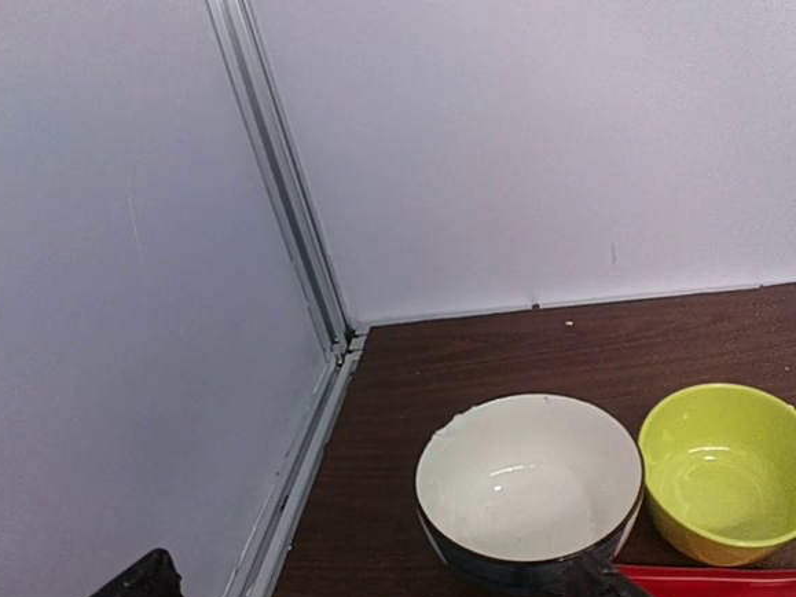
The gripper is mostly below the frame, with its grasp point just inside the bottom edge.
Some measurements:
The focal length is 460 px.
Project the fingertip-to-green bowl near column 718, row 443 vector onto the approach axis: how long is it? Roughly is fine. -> 121 millimetres
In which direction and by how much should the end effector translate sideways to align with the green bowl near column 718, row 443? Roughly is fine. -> Right 216 millimetres
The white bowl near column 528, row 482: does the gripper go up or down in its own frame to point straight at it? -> Down
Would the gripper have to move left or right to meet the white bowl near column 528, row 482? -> Right
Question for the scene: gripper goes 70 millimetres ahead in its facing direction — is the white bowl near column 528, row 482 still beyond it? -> Yes
